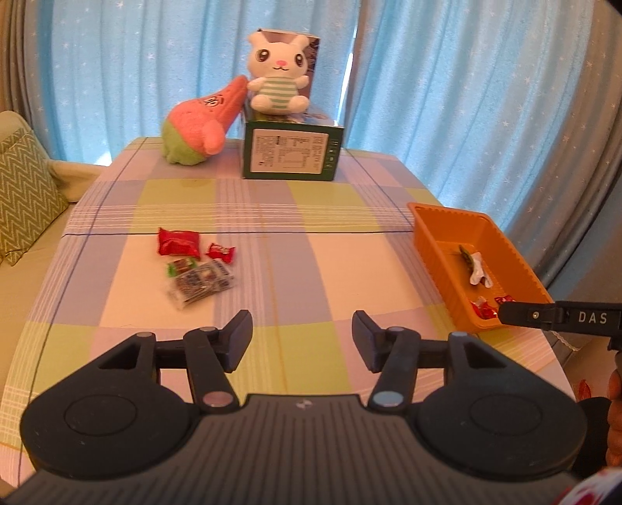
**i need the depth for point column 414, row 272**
45.3cm.

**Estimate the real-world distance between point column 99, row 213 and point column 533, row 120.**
127.5cm.

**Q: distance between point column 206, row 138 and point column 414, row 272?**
47.2cm.

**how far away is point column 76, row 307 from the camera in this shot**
28.8cm.

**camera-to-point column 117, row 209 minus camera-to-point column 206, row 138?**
-9.8cm.

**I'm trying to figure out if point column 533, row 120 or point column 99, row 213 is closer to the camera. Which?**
Point column 99, row 213.

